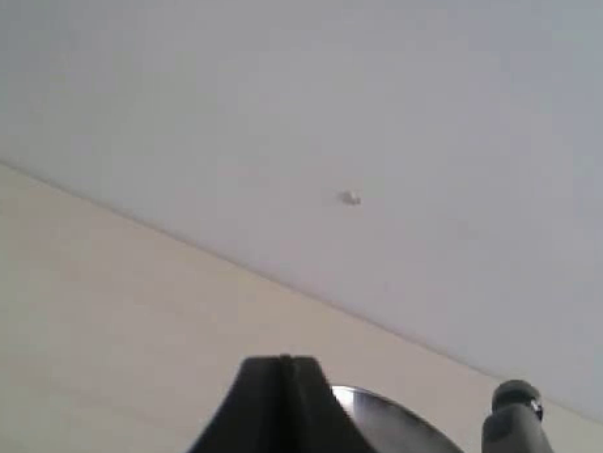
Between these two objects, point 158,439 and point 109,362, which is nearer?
point 158,439

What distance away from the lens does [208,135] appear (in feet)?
2.102

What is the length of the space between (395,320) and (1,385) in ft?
1.477

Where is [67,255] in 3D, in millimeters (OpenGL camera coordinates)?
(-206, -26, -561)

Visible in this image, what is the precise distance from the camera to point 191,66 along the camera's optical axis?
0.612 m

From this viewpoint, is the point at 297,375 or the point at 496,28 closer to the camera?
the point at 297,375

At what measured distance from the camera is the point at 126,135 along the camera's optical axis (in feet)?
2.093

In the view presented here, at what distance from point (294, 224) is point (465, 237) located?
0.183 meters

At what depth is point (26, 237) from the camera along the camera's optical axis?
1.819 feet

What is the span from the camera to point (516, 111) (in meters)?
0.642

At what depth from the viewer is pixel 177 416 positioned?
450 millimetres

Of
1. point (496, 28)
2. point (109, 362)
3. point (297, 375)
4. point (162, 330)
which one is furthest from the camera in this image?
point (496, 28)

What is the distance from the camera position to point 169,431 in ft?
1.421

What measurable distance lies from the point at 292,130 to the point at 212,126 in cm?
7.9

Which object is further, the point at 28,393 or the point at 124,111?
the point at 124,111

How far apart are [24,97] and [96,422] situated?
35.5 cm

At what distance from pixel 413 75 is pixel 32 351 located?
0.416 metres

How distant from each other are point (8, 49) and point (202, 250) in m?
0.272

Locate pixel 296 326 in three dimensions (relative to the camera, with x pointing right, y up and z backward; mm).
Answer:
(-5, -101, -648)

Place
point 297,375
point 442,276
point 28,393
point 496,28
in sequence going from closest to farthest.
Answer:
point 297,375 < point 28,393 < point 496,28 < point 442,276

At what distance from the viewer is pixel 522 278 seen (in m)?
0.720

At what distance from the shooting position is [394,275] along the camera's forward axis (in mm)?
714

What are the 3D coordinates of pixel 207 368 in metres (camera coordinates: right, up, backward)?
(-0.076, -0.114, -0.515)
